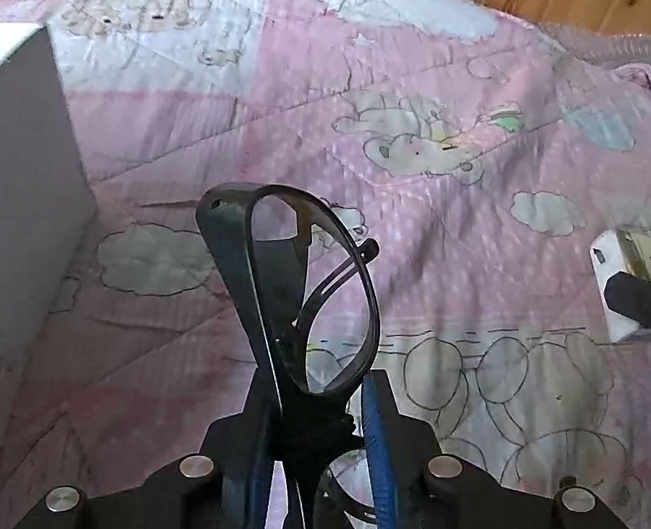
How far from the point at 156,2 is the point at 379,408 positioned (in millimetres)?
465

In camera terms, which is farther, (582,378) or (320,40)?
(320,40)

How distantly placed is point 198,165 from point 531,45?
0.427 metres

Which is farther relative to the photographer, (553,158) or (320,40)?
(320,40)

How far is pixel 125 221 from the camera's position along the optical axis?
9.20 inches

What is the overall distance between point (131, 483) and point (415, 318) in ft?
0.521

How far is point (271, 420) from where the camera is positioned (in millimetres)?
98

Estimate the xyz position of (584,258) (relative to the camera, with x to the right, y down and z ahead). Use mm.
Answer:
(181, -4, 274)

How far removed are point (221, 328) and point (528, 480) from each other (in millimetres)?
170

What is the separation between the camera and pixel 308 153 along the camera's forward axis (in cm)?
28.4

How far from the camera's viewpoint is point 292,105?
31.1cm

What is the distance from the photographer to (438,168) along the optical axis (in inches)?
11.48

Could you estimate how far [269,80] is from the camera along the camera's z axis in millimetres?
326

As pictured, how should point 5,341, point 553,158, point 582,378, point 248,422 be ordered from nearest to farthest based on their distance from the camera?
1. point 248,422
2. point 5,341
3. point 582,378
4. point 553,158

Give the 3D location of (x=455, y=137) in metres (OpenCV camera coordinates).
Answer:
(0.100, -0.098, 0.323)

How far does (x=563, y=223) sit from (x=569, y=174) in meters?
0.065

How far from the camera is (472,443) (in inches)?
7.63

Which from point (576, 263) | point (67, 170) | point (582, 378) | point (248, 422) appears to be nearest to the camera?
point (248, 422)

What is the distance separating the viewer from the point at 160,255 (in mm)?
225

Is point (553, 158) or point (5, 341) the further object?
point (553, 158)

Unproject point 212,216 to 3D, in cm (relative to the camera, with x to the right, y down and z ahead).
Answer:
(-3.1, -1.3, 11.9)

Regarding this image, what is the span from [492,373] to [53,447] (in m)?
0.217

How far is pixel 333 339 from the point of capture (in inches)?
8.38
